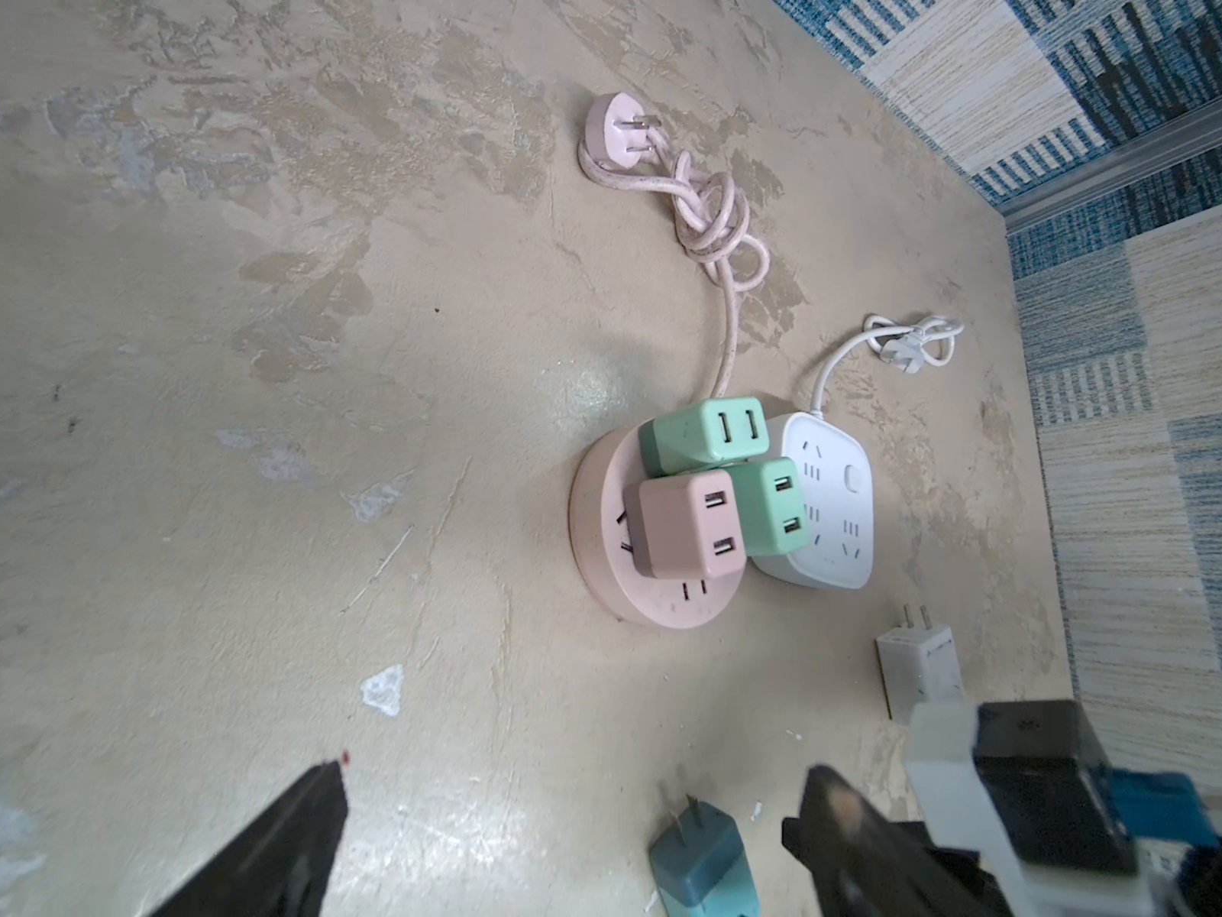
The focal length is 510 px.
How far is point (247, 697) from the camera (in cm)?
18.0
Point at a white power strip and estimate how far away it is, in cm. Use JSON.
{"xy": [834, 472], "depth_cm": 33.6}
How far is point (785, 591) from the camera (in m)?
0.337
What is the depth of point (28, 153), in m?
0.174
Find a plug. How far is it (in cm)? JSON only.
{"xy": [717, 431], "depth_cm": 21.9}
